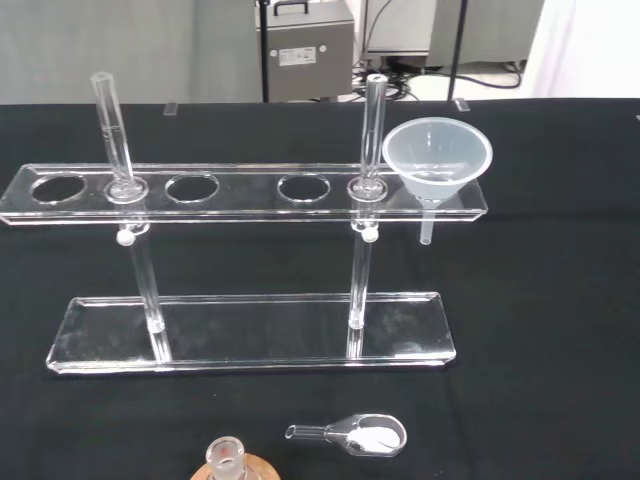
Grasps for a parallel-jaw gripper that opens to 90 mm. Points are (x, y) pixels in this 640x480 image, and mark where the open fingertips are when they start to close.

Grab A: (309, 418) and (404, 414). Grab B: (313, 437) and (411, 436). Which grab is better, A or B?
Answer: B

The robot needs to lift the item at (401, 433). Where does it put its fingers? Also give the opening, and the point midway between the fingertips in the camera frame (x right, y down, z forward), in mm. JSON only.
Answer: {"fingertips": [[359, 411], [366, 464]], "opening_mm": 53, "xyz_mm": [36, 176, 550]}

